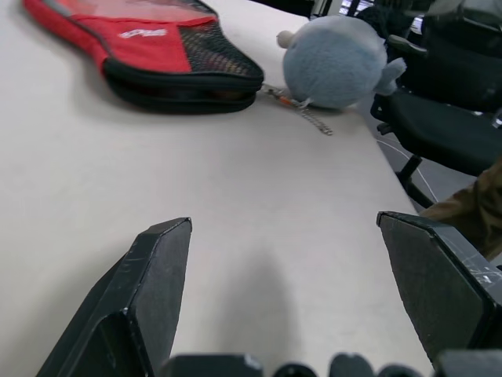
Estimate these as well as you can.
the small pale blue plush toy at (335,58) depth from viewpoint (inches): 9
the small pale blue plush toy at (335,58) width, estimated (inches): 3
